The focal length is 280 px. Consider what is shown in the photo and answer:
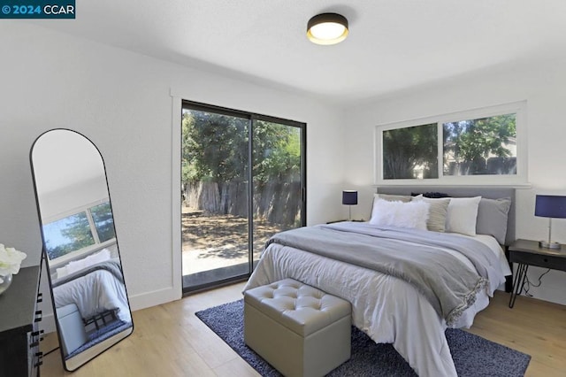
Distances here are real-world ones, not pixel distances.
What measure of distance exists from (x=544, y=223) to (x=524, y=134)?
964 millimetres

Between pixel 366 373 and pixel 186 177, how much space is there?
96.5 inches

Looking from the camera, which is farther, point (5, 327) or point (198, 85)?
point (198, 85)

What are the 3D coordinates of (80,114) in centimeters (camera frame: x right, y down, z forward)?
(-173, -63, 241)

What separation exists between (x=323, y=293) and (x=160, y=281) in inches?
69.2

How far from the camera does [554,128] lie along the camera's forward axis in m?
2.88

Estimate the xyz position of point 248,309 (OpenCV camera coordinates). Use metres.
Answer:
(-0.24, 0.87, 2.03)

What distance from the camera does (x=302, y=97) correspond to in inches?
162

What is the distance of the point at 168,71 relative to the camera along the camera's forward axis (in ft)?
9.46

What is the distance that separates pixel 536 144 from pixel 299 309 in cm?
309

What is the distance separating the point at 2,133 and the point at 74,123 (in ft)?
1.50

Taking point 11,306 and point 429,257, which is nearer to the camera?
point 11,306

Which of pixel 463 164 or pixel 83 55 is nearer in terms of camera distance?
pixel 83 55

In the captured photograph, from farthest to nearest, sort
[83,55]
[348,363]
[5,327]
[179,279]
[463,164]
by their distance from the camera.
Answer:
[463,164] → [179,279] → [83,55] → [348,363] → [5,327]

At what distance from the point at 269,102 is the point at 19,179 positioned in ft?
8.60

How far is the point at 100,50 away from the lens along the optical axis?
8.23ft

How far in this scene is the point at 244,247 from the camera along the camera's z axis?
3625 millimetres

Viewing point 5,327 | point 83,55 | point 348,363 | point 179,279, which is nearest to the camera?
point 5,327

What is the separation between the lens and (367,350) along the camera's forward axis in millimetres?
2037

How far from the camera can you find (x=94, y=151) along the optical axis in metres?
2.38

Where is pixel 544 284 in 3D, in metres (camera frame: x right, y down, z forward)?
(2.68, 0.99, 2.90)

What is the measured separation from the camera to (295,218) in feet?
13.8

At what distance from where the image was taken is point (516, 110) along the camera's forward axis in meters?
3.14
